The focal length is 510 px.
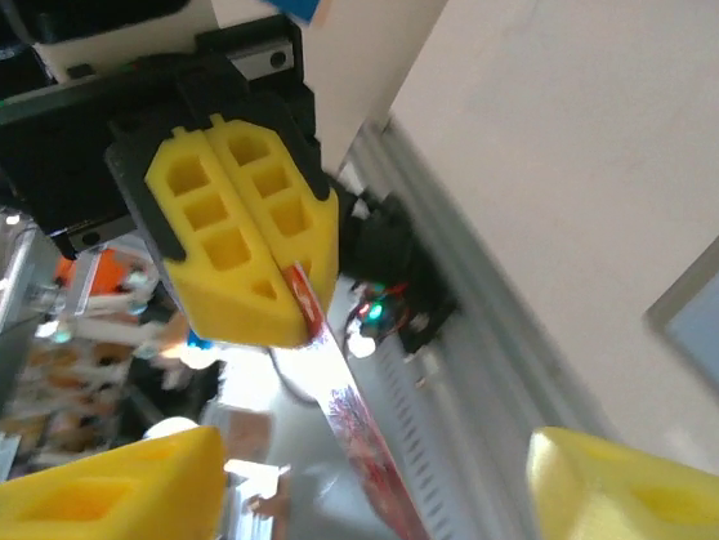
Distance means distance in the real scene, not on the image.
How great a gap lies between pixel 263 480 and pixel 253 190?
0.58 metres

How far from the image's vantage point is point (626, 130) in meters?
0.30

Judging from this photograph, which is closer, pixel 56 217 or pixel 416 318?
pixel 56 217

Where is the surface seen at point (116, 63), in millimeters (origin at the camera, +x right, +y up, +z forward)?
(-74, 63, 155)

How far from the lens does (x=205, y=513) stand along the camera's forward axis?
0.08m

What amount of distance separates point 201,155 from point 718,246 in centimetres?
22.9

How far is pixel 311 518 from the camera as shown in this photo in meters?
0.52

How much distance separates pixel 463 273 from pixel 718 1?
0.765 ft

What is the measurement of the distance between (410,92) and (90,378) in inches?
154.40

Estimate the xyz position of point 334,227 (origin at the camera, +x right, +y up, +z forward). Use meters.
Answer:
(-0.007, 0.012, 0.142)

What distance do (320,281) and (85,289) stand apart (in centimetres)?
88.8

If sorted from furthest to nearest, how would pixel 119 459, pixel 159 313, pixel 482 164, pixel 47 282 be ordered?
pixel 159 313 → pixel 47 282 → pixel 482 164 → pixel 119 459

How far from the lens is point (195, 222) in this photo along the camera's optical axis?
13.5 cm

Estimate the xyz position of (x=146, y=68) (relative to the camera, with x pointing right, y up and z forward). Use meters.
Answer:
(-0.063, 0.059, 0.149)

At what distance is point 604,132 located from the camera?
0.32 metres

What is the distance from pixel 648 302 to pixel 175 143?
235 mm

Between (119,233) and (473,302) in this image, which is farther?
(473,302)

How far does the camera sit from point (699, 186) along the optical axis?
0.25m

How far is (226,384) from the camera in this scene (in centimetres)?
101.5

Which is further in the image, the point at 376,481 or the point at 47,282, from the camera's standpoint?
the point at 47,282

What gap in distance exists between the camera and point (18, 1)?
0.369 ft

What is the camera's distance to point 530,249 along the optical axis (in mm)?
346

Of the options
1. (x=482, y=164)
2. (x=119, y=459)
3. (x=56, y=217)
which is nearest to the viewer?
(x=119, y=459)
